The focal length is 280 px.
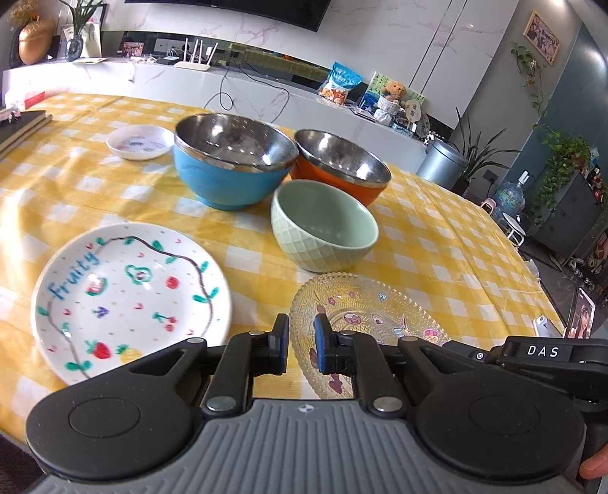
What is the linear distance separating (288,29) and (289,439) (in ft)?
5.868

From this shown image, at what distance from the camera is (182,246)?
207 mm

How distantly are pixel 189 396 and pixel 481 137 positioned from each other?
7.696 feet

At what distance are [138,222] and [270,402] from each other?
224 millimetres

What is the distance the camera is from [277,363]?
0.325 feet

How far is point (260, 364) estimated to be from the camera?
0.318 feet

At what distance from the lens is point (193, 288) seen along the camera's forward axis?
0.190 meters

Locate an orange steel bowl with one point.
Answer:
(342, 163)

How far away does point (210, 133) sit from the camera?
274mm

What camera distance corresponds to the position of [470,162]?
5.561ft

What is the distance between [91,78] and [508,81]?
2.799m

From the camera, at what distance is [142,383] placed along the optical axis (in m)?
0.060

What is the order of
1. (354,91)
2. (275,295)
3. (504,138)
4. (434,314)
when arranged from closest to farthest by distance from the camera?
1. (275,295)
2. (434,314)
3. (354,91)
4. (504,138)

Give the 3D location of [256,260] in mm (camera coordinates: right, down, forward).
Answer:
(-42, 6, 242)

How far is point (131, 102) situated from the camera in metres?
0.414

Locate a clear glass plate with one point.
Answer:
(365,315)

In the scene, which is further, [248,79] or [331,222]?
[248,79]

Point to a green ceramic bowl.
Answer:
(323,232)

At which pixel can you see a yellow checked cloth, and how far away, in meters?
(437,243), 0.399 meters

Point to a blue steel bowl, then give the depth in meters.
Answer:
(232, 163), 0.214 meters

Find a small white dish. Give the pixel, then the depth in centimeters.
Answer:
(139,143), 30.9 centimeters

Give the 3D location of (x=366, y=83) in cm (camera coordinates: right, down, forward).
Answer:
(38.4, -105.8, 150.8)

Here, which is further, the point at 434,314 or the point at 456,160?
the point at 456,160
